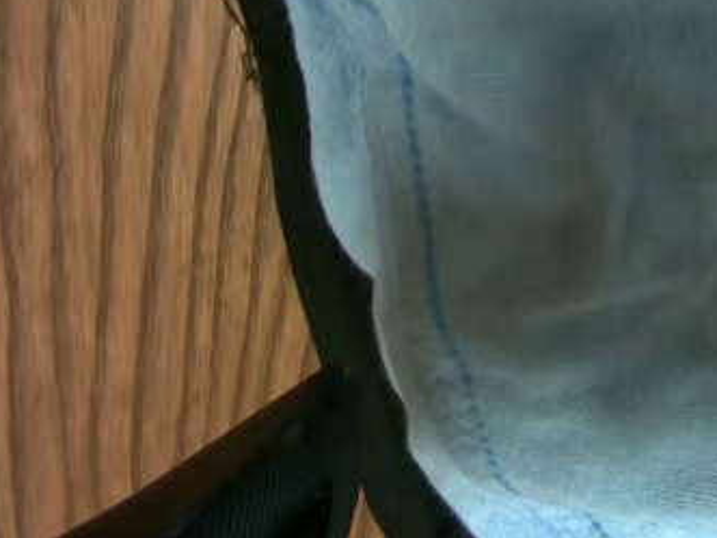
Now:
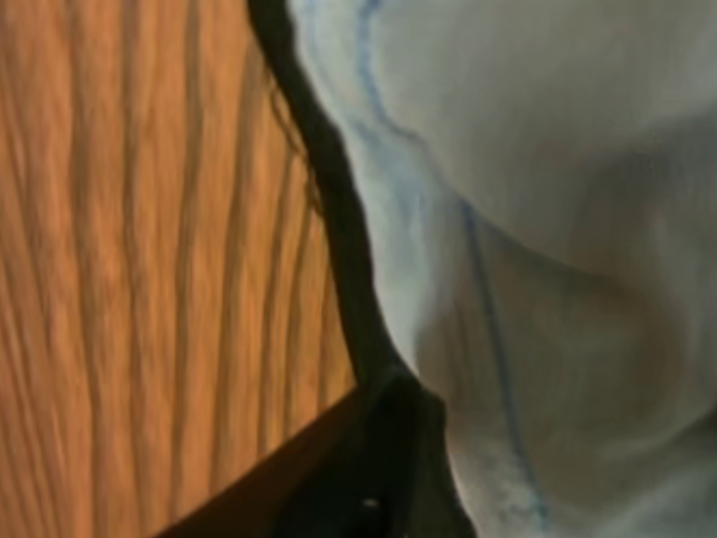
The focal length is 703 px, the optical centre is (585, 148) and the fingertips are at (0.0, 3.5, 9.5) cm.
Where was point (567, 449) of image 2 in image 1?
[490, 318]
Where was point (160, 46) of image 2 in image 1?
out of view
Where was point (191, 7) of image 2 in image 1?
out of view
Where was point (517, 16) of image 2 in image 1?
out of view
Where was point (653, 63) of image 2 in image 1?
out of view
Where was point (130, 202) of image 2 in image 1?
[53, 74]
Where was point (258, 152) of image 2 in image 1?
[194, 21]
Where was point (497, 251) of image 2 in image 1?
[434, 126]
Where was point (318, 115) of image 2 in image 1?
out of view
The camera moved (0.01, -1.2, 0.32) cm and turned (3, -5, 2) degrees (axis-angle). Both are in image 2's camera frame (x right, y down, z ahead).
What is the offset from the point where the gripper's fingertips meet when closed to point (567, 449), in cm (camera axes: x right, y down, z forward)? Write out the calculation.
Match in image 1: (490, 318)
Lens distortion: small
Corrected for the turn = (490, 318) rotated by (-3, 5, -2) degrees = (558, 358)
Parallax in y = 358 − 449 = -91 px
Pixels from centre = 358 − 148 = 210 px
Depth = (focal length × move down − pixels from centre × move ahead) / parallax = (703 × (-1.2) − 210 × 0.32) / (-91) = (-843.6 − 67.2) / (-91) = -910.8 / (-91) = 10.0 cm
Right of the camera = (x − centre x) × depth / focal length = (567 − 585) × 10.0 / 703 = -0.3 cm
Down from the camera = (y − centre y) × depth / focal length = (449 − 148) × 10.0 / 703 = 4.3 cm
Offset = (right, down, depth) − fingertips = (-0.3, 4.3, 10.0) − (0.0, 3.5, 9.5) = (-0.3, 0.8, 0.5) cm
Between the fingers? yes
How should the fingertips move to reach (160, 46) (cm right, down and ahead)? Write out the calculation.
Match in image 1: out of view, so can't triangulate
Estimated depth ≈ 10.3 cm
Right of the camera = (x − centre x) × depth / focal length = (160 − 585) × 10.3 / 703 = -6.2 cm
Down from the camera = (y − centre y) × depth / focal length = (46 − 148) × 10.3 / 703 = -1.5 cm
Offset = (right, down, depth) − fingertips = (-6.2, -1.5, 10.3) − (0.0, 3.5, 9.5) = (-6.2, -5.0, 0.8) cm
Between the fingers? no
